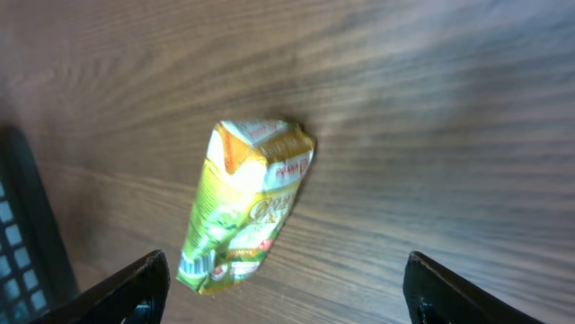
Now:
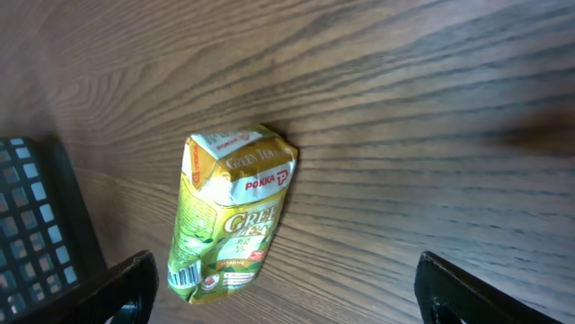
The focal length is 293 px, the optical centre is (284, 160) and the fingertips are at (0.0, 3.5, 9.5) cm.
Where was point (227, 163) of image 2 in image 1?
[262, 148]
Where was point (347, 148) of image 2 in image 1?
[363, 139]
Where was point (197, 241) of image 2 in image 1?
[219, 228]
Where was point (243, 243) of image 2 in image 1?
[255, 231]
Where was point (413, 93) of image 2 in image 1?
[433, 89]
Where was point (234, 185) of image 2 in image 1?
[267, 170]
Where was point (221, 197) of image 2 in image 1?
[253, 182]
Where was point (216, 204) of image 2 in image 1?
[246, 190]
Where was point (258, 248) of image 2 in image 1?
[268, 237]
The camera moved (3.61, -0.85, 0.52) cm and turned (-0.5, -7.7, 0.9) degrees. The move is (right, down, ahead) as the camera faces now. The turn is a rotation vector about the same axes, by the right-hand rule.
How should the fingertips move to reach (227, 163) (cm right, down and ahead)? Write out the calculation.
Same point in image 1: (262, 148)
Lens distortion: small
Without the rotation = (262, 148) rotated by (0.5, 7.7, -0.9) degrees = (301, 145)
Shift in x = 301 - 227 = 74 px
Pixels from centre = 301 - 284 = 17 px
Depth = (focal length · move right - pixels from centre · move ahead) / shift = (293 · 3.61 - 17 · 0.52) / 74 = (1057.73 - 8.84) / 74 = 1048.89 / 74 = 14.2 cm
Right of the camera = (x - centre x) · depth / focal length = (227 - 284) · 14.2 / 293 = -2.8 cm
Down from the camera = (y - centre y) · depth / focal length = (163 - 160) · 14.2 / 293 = 0.1 cm
From the fingertips = (right, down, depth) - fingertips = (-2.8, 0.1, 14.2) - (0.0, 3.5, 9.5) = (-2.8, -3.4, 4.7) cm
Between the fingers? no
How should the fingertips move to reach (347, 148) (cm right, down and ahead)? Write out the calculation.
Same point in image 1: (363, 139)
Lens distortion: small
Without the rotation = (363, 139) rotated by (0.5, 7.7, -0.9) degrees = (407, 134)
Shift in x = 407 - 347 = 60 px
Pixels from centre = 407 - 284 = 123 px
Depth = (focal length · move right - pixels from centre · move ahead) / shift = (293 · 3.61 - 123 · 0.52) / 60 = (1057.73 - 63.96) / 60 = 993.77 / 60 = 16.6 cm
Right of the camera = (x - centre x) · depth / focal length = (347 - 284) · 16.6 / 293 = 3.6 cm
Down from the camera = (y - centre y) · depth / focal length = (148 - 160) · 16.6 / 293 = -0.7 cm
From the fingertips = (right, down, depth) - fingertips = (3.6, -0.7, 16.6) - (0.0, 3.5, 9.5) = (3.6, -4.2, 7.1) cm
Between the fingers? no
